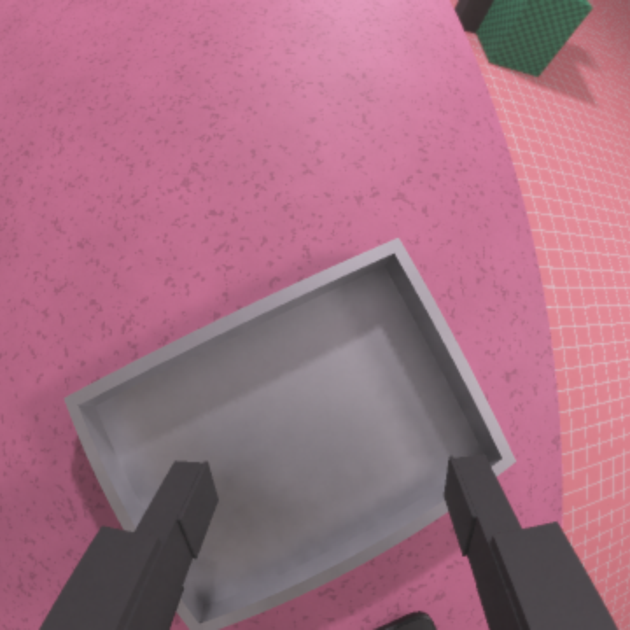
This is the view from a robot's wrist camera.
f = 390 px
How far past the fingertips, in the pointing direction, is the tray @ column 296, row 431?
Answer:
40 millimeters.
How far does the hand need to go straight ahead to be even with the surface at column 118, row 13?
Answer:
185 millimeters.
How much do the fingers need to go left or right to get in line with the tray @ column 296, row 431?
Answer:
17 millimeters to the left.
I need the approach-axis distance from the fingertips to the surface at column 312, row 555.
Answer:
7 millimeters.
From what the wrist cam shows, up or down to be dead-on the surface at column 329, row 270?
Answer:
Up.
lateral offset of the surface at column 118, row 13 from the gripper fingers?
Answer:
205 millimeters to the left.
which direction should the robot hand go, and how much, to face the surface at column 312, row 555 straight on
Answer:
10 millimeters to the left and 60 millimeters down.
Give me the depth of the surface at column 329, row 270.
Answer:
192 millimeters.
